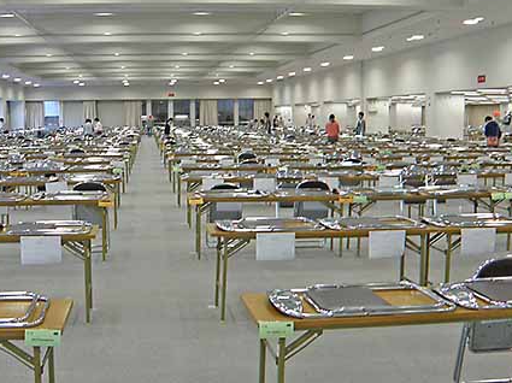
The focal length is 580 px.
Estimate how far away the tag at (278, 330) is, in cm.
251.0
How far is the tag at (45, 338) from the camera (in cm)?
246.0
